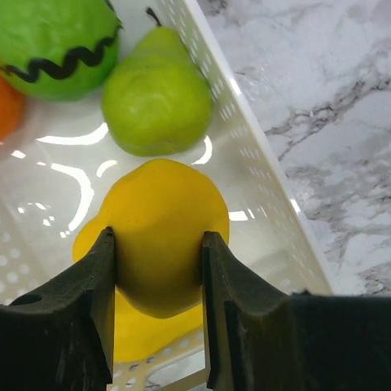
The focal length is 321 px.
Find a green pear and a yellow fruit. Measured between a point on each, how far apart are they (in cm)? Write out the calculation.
Green pear: at (156, 98), depth ≈ 18.3 cm
Yellow fruit: at (159, 212), depth ≈ 13.6 cm
Offset across the image ≈ 6.4 cm
Depth offset = 18.3 - 13.6 = 4.7 cm
Distance = √(offset across the image² + depth offset²) = √(6.4² + 4.7²) = 7.9 cm
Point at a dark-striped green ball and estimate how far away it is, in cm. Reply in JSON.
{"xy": [50, 41], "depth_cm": 17.0}
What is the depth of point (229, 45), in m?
0.240
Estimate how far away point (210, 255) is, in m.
0.110
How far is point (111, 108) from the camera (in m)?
0.192
